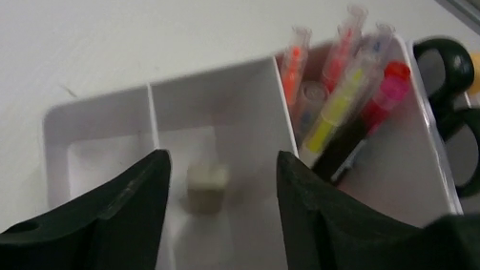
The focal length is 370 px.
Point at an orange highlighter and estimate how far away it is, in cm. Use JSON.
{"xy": [296, 54], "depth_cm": 14.5}
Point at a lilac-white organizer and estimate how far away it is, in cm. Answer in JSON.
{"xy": [221, 260], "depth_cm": 23.0}
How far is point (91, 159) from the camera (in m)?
0.224
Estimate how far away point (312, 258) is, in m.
0.085
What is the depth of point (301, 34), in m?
0.141
